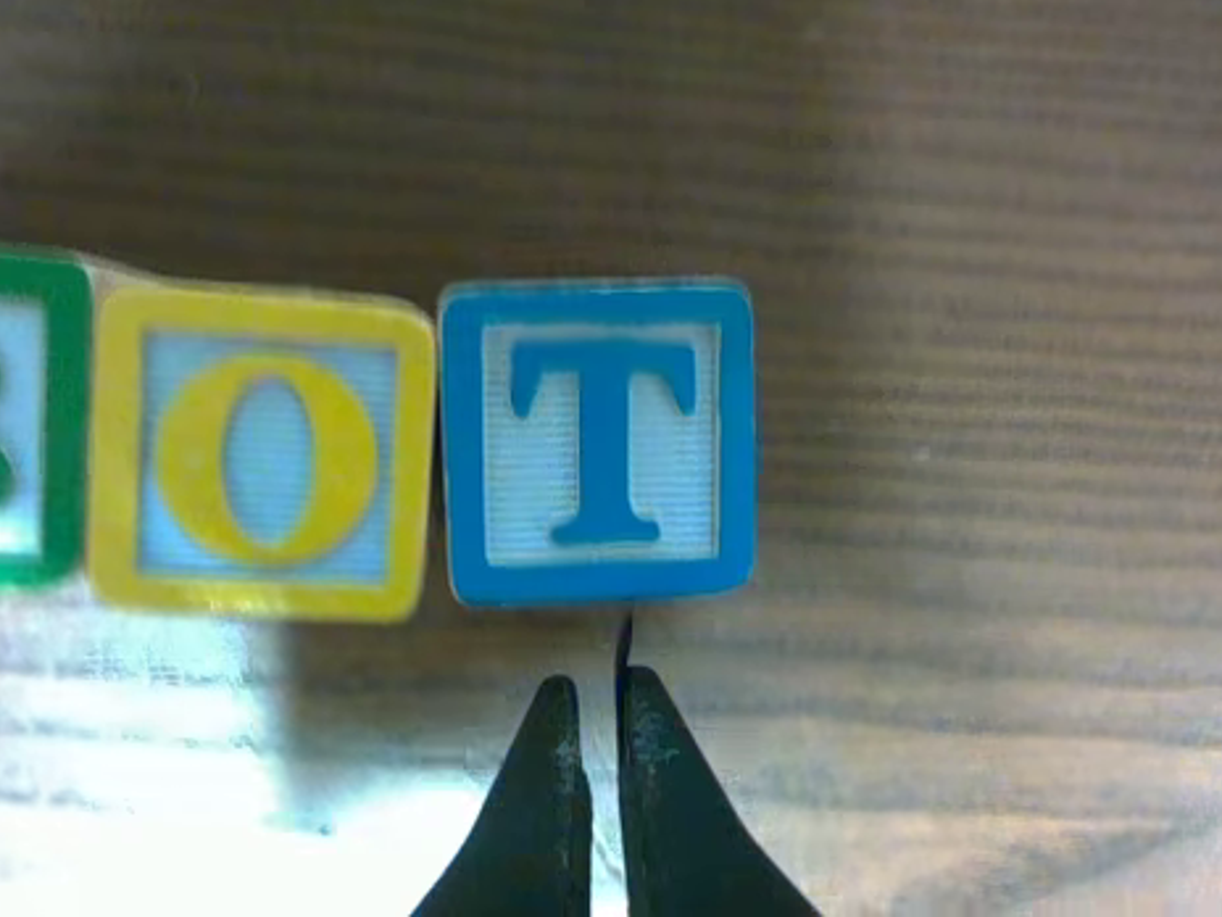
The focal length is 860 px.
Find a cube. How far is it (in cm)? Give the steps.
Pixel: (264, 388)
Endpoints: (94, 441), (428, 463)
Span in the image = √((428 - 94)² + (463 - 441)²) = 335 px
Real span ≈ 2.9 cm
Depth = focal length · real span / span in the image = 860 · 2.9 / 335 = 7.4 cm
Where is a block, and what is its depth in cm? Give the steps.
Pixel: (599, 367)
Endpoints: (595, 280), (603, 601)
Span in the image = √((603 - 595)² + (601 - 280)²) = 321 px
Real span ≈ 3.0 cm
Depth = focal length · real span / span in the image = 860 · 3.0 / 321 = 8.0 cm
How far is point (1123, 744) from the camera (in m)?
0.125
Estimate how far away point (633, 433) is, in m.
0.081
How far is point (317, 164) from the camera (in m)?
0.103
